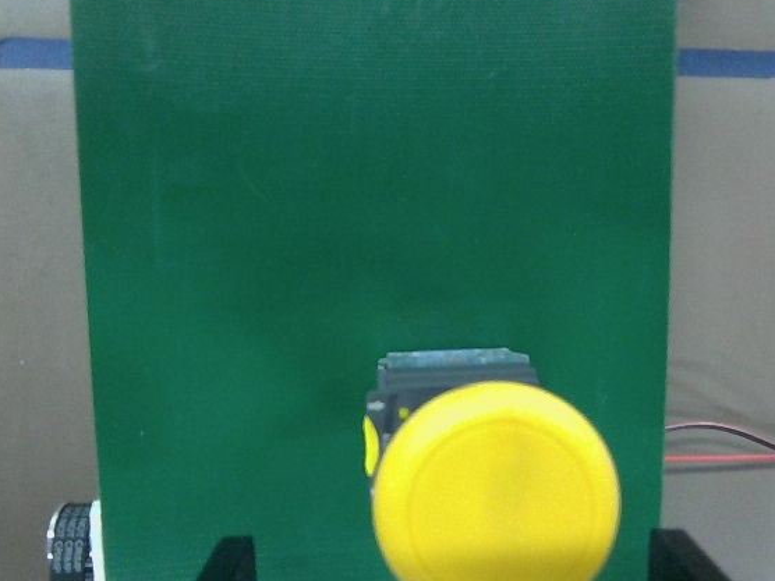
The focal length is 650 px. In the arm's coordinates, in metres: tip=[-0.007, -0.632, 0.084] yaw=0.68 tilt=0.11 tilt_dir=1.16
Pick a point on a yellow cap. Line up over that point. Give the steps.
Yellow cap: pixel (498, 495)
Spot straight below the gripper: (447, 546)
Error right in the image ≈ 0.004 m
Error up in the image ≈ 0.025 m
Image right, in the arm's axes = (cos(yaw), sin(yaw)) = (cos(0.68), sin(0.68)) = (0.778, 0.629)
Image up, in the arm's axes = (-sin(yaw), cos(yaw)) = (-0.629, 0.778)
Move = error right × image right + error up × image up = 0.004 × (0.778, 0.629) + 0.025 × (-0.629, 0.778) = (-0.013, 0.022) m
New position = tip + move = (-0.007, -0.632) + (-0.013, 0.022) = (-0.020, -0.610) m
Distance to move = √((-0.013)² + 0.022²) = 0.026 m
Lined up to begin with (within 0.02 m)? 0.026 ≥ 0.02, so no
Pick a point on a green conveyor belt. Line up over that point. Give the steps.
Green conveyor belt: pixel (339, 173)
Spot straight below the gripper: (447, 546)
Error right in the image ≈ -0.024 m
Error up in the image ≈ 0.093 m
Image right, in the arm's axes = (cos(yaw), sin(yaw)) = (cos(0.68), sin(0.68)) = (0.778, 0.629)
Image up, in the arm's axes = (-sin(yaw), cos(yaw)) = (-0.629, 0.778)
Move = error right × image right + error up × image up = -0.024 × (0.778, 0.629) + 0.093 × (-0.629, 0.778) = (-0.077, 0.057) m
New position = tip + move = (-0.007, -0.632) + (-0.077, 0.057) = (-0.084, -0.575) m
Distance to move = √((-0.077)² + 0.057²) = 0.096 m
Lined up to begin with (within 0.02 m)? 0.096 ≥ 0.02, so no
